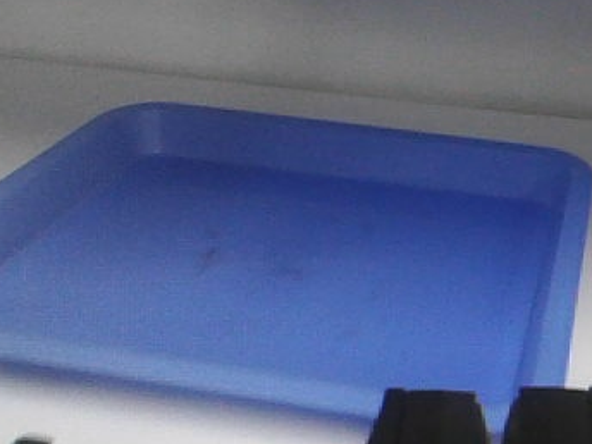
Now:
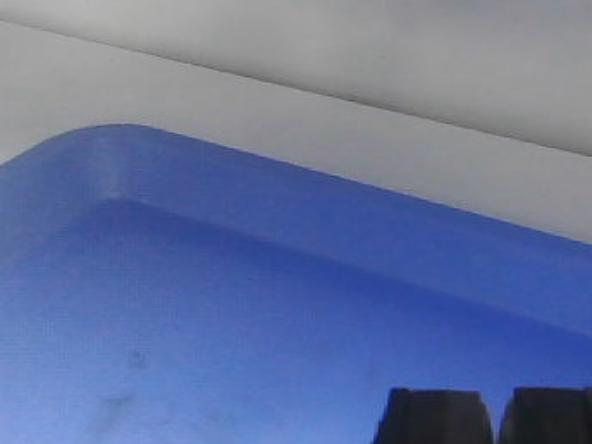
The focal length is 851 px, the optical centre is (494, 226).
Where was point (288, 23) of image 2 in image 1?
[239, 35]
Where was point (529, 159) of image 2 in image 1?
[434, 112]
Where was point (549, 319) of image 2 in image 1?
[470, 190]
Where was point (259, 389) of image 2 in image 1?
[296, 240]
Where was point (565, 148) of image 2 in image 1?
[457, 105]
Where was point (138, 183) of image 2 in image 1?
[166, 142]
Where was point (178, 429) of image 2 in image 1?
[253, 261]
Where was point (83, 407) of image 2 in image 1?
[187, 258]
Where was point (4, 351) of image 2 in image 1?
[118, 238]
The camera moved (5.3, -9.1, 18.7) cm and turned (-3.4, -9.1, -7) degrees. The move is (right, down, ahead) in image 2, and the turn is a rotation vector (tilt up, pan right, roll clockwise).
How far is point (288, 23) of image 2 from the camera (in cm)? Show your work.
Match in image 1: (239, 35)
Lens distortion: small
Without the rotation = (239, 35) rotated by (3.4, 9.1, 7) degrees = (405, -33)
Disparity in x = 405 - 288 = 117 px
Pixels from centre = 405 - 494 = -89 px
Depth = (focal length * move right - pixels from centre * move ahead) / disparity = (851 * 5.3 - (-89) * 18.7) / 117 = (4510.3 - (-1664.3)) / 117 = 6174.6 / 117 = 52.8 cm
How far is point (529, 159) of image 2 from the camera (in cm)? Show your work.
Match in image 1: (434, 112)
Lens distortion: small
Without the rotation = (434, 112) rotated by (3.4, 9.1, 7) degrees = (587, 62)
Disparity in y = 62 - 159 = -97 px
Pixels from centre = 62 - 226 = -164 px
Depth = (focal length * move down - pixels from centre * move ahead) / disparity = (851 * (-9.1) - (-164) * 18.7) / (-97) = (-7744.1 - (-3066.8)) / (-97) = -4677.3 / (-97) = 48.2 cm
